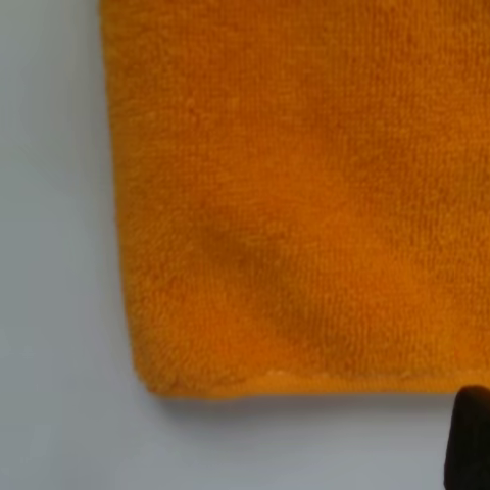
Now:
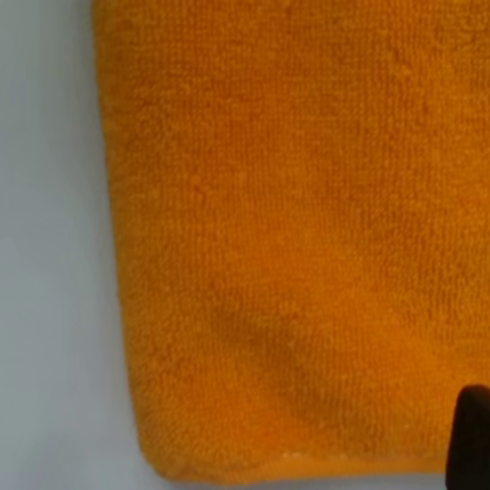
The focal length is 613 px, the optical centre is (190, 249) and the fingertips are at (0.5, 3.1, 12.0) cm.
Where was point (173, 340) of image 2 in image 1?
[167, 259]
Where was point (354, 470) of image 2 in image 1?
[335, 387]
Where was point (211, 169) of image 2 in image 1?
[206, 94]
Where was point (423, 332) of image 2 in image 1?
[404, 257]
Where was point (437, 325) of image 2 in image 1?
[418, 250]
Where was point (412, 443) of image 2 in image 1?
[391, 361]
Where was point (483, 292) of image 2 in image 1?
[463, 218]
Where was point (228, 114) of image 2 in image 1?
[222, 42]
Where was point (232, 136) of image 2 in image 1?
[226, 62]
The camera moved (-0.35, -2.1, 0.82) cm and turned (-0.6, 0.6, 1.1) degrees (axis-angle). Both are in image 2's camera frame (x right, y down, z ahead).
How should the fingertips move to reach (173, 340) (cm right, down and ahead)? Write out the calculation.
In image 1: (167, 259)
Lens distortion: small
With the camera's turn undone = (167, 259) rotated by (0.6, -0.6, -1.1) degrees = (161, 253)
Parallax in y = 253 - 340 = -87 px
Pixels from centre = 253 - 249 = 4 px
Depth = (focal length · move down - pixels from centre · move ahead) / parallax = (613 · (-2.1) - 4 · 0.82) / (-87) = (-1287.3 - 3.28) / (-87) = -1290.58 / (-87) = 14.8 cm
Right of the camera = (x - centre x) · depth / focal length = (173 - 190) · 14.8 / 613 = -0.4 cm
Down from the camera = (y - centre y) · depth / focal length = (340 - 249) · 14.8 / 613 = 2.2 cm
Offset = (right, down, depth) - fingertips = (-0.4, 2.2, 14.8) - (0.5, 3.1, 12.0) = (-0.9, -0.9, 2.8) cm
Would the fingertips close on that exact spot? no
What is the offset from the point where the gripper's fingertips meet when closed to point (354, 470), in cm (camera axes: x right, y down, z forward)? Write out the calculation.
In image 1: (335, 387)
Lens distortion: small
With the camera's turn undone = (335, 387) rotated by (0.6, -0.6, -1.1) degrees = (330, 377)
Parallax in y = 377 - 470 = -93 px
Pixels from centre = 377 - 249 = 128 px
Depth = (focal length · move down - pixels from centre · move ahead) / parallax = (613 · (-2.1) - 128 · 0.82) / (-93) = (-1287.3 - 104.96) / (-93) = -1392.26 / (-93) = 15.0 cm
Right of the camera = (x - centre x) · depth / focal length = (354 - 190) · 15.0 / 613 = 4.0 cm
Down from the camera = (y - centre y) · depth / focal length = (470 - 249) · 15.0 / 613 = 5.4 cm
Offset = (right, down, depth) - fingertips = (4.0, 5.4, 15.0) - (0.5, 3.1, 12.0) = (3.5, 2.3, 3.0) cm
Would the fingertips close on that exact spot? no
